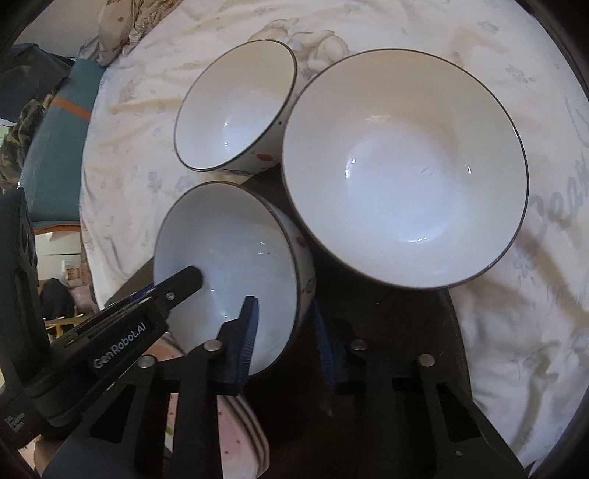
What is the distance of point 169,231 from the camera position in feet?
0.462

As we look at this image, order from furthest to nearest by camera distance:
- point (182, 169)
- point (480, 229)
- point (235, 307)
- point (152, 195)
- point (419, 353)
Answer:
point (152, 195) > point (182, 169) > point (235, 307) > point (419, 353) > point (480, 229)

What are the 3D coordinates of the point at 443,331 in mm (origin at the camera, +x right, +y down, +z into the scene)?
(100, 54, 110)

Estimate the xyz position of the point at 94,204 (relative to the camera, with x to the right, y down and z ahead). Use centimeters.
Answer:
(-40.0, -8.5, 34.4)

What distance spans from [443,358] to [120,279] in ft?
1.316

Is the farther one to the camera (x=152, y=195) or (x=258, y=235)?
(x=152, y=195)

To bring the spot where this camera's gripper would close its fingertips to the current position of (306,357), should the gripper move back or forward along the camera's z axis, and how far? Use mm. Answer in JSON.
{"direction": "forward", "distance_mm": 21}

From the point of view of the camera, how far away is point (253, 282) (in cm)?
15.3

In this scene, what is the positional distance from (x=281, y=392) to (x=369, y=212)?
15.5 centimetres

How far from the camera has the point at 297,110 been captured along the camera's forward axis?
0.300 feet

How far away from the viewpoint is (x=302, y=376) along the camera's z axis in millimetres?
151

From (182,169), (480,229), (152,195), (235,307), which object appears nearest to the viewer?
(480,229)

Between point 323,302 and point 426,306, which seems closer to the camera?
point 426,306

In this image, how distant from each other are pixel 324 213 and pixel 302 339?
0.100 metres

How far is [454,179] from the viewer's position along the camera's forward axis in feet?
0.335

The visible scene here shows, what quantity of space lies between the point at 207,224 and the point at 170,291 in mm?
51

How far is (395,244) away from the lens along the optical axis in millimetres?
93

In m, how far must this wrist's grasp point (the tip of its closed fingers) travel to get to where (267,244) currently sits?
0.043

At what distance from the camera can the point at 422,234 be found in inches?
3.78

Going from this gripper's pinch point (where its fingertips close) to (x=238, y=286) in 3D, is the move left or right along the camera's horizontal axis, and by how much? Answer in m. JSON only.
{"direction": "left", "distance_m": 0.034}

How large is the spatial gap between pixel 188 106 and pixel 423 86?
17.5cm

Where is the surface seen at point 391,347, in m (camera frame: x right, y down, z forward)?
(0.069, 0.066, 0.125)

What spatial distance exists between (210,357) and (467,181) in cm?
15.4

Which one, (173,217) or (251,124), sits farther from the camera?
(251,124)

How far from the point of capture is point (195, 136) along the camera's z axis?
160mm

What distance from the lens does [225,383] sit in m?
0.062

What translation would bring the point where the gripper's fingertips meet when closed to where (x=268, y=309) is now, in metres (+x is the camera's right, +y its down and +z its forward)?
(-0.012, 0.005, 0.016)
